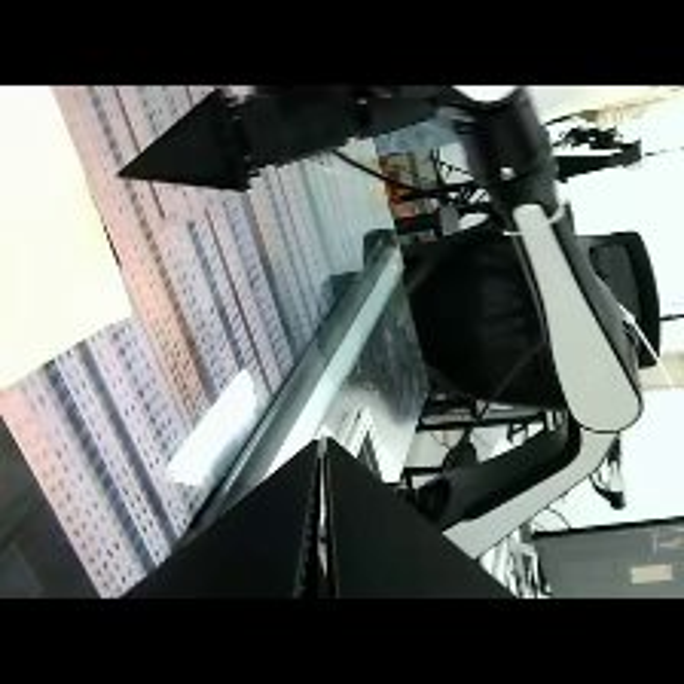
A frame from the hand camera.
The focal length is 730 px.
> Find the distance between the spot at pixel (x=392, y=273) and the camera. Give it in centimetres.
115.7 cm or so.
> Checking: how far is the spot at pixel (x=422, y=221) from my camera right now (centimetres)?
I'd estimate 194.8 cm.
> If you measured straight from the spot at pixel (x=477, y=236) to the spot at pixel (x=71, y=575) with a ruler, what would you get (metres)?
The distance is about 1.363 m.
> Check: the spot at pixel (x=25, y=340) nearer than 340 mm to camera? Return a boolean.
False
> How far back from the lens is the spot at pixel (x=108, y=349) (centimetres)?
The camera is 54.2 cm from the spot at pixel (x=108, y=349).
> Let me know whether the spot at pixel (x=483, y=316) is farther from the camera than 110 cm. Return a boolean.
True
